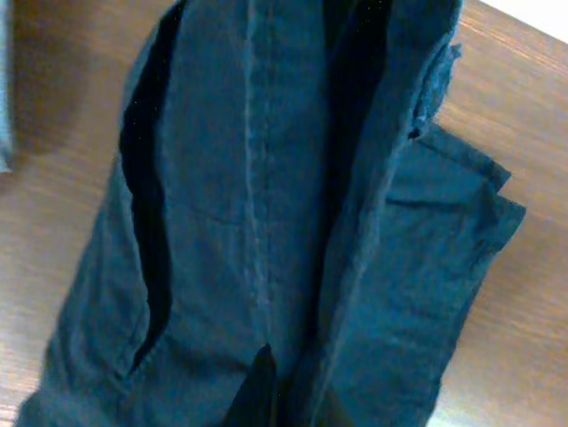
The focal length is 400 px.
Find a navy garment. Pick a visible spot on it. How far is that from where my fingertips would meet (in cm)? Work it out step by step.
Where the fingertips would meet: pixel (287, 366), depth ~ 9.5 cm
Navy garment: pixel (186, 337), depth ~ 28.6 cm
Forward = object depth - fingertip depth = 28.6 - 9.5 = 19.1 cm
Right of the fingertips ~ -7.4 cm
Down from the fingertips ~ 4.6 cm
Straight-line distance = sqrt(forward**2 + right**2 + down**2) = sqrt(19.1**2 + (-7.4)**2 + 4.6**2) = 21.0 cm
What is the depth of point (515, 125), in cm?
33.3
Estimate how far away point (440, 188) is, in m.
0.331
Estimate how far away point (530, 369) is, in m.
0.345
